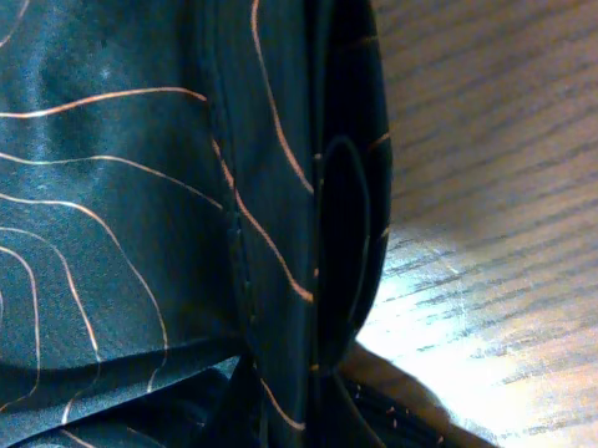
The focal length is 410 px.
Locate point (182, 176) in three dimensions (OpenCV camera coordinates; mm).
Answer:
(-24, -10, 84)

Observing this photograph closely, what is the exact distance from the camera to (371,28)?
2.76 inches

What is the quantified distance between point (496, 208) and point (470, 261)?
13 mm

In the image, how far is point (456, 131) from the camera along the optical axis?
78 mm

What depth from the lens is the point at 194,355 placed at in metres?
0.098

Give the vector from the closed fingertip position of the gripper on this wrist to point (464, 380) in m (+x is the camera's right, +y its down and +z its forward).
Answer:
(0.044, 0.003, 0.004)

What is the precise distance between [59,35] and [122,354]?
77 mm

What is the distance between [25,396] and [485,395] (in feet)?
0.408

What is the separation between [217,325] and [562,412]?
8.7 centimetres

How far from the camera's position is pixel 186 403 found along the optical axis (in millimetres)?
106

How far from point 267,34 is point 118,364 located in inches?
3.50

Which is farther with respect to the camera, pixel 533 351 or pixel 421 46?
pixel 533 351

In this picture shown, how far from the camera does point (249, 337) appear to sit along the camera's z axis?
0.295 feet

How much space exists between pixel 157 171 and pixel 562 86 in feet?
0.261

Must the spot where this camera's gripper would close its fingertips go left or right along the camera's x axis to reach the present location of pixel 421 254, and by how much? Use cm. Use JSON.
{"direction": "right", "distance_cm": 3.0}

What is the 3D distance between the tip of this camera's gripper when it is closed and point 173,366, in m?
0.028

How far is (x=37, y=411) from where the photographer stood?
111 mm

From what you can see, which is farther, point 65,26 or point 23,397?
point 23,397

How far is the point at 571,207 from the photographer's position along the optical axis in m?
0.083

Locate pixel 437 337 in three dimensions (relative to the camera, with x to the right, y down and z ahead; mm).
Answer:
(32, 26, 95)

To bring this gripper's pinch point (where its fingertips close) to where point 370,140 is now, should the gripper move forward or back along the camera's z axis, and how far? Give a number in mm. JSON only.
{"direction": "back", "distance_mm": 18}

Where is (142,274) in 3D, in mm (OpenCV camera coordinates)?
(-37, 12, 95)

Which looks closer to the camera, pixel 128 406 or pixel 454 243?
pixel 454 243

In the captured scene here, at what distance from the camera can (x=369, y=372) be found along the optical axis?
9.9 cm

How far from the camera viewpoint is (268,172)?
75 millimetres
